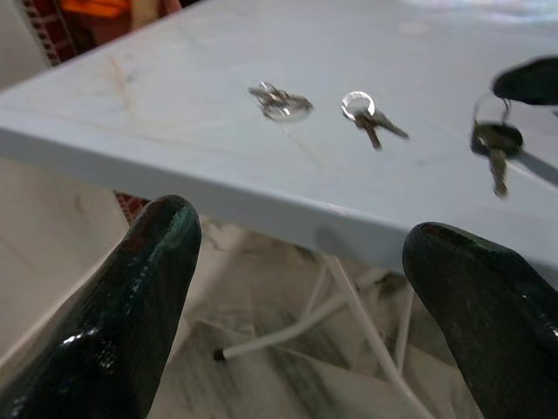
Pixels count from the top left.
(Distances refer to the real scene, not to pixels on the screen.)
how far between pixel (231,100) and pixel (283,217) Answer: 0.158 m.
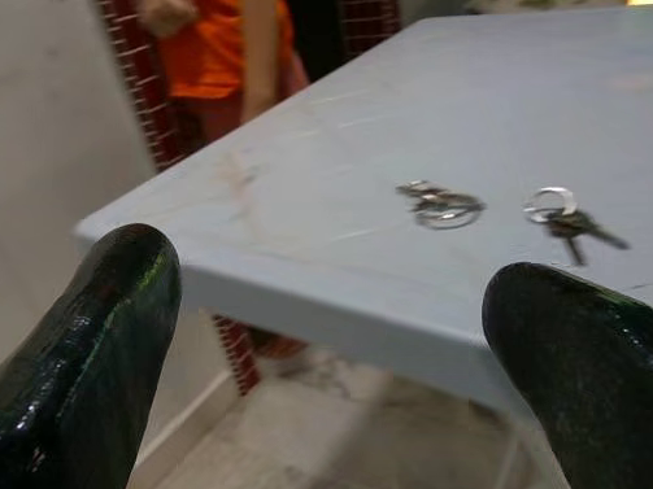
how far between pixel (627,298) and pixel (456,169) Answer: 0.361 m.
